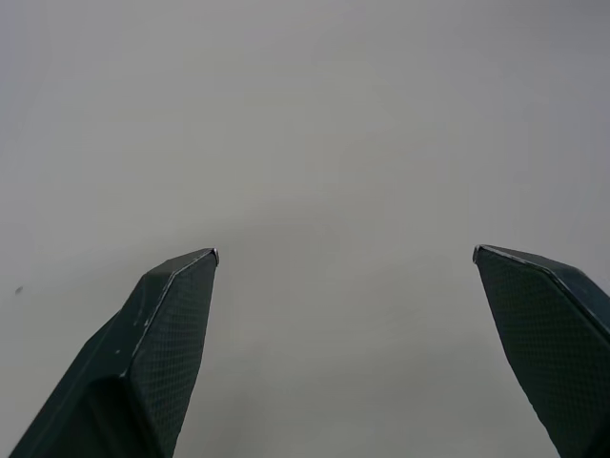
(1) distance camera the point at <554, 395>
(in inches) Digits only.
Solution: 2.7
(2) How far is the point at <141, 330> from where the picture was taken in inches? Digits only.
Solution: 2.4
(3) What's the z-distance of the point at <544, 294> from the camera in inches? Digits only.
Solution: 2.8
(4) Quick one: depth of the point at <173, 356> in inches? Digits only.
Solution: 2.7
